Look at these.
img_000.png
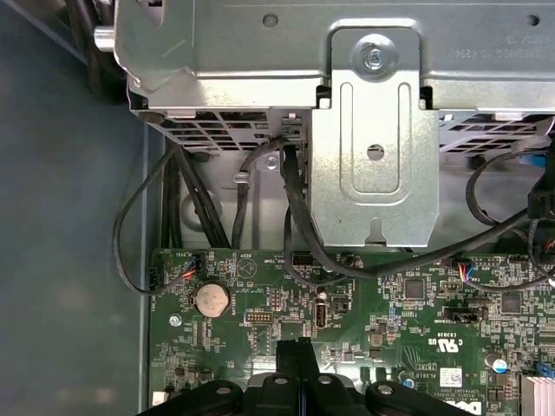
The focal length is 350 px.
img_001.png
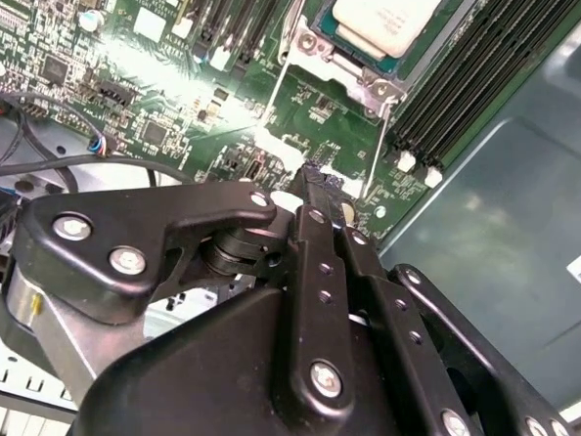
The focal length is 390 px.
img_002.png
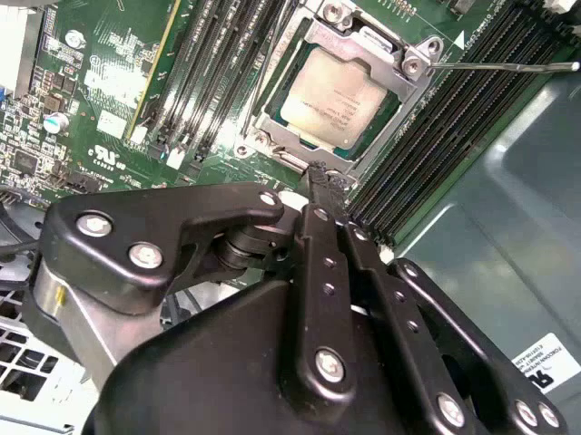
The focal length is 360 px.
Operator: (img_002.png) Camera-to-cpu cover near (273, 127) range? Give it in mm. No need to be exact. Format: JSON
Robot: {"answer_mm": 191}
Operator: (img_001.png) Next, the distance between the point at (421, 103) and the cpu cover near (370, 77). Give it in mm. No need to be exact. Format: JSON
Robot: {"answer_mm": 33}
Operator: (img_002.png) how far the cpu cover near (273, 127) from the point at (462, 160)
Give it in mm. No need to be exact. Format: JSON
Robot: {"answer_mm": 108}
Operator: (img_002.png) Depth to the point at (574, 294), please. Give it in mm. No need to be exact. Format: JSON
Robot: {"answer_mm": 133}
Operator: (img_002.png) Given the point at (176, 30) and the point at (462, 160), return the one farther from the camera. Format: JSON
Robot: {"answer": "point at (462, 160)"}
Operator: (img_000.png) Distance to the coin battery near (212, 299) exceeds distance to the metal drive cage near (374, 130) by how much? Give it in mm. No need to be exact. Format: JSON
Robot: {"answer_mm": 77}
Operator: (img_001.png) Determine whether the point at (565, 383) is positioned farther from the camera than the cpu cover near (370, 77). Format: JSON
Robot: {"answer": false}
